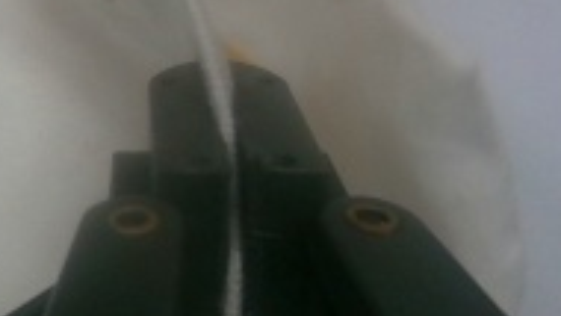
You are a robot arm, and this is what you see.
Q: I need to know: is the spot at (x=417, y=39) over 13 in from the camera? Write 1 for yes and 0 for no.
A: 0
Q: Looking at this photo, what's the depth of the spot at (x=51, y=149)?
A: 16 cm
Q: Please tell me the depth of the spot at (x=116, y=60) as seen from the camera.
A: 17 cm
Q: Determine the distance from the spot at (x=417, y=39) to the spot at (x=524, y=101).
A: 3 cm
